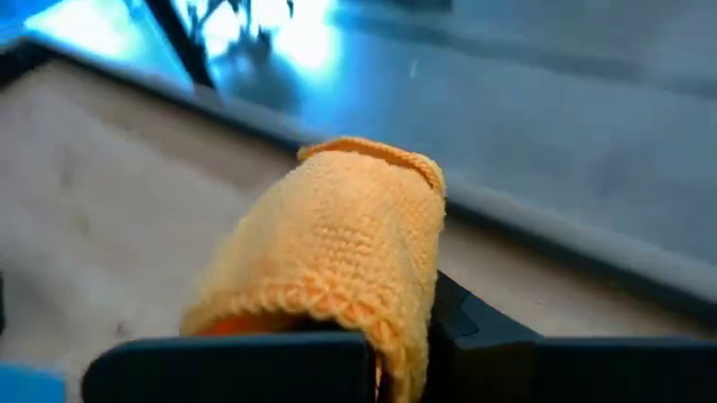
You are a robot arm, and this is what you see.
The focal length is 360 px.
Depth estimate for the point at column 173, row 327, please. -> 11.4 inches
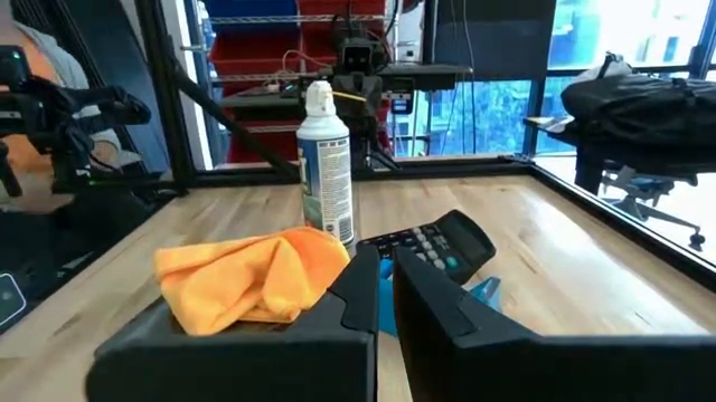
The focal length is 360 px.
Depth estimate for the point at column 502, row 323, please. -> 2.5 inches
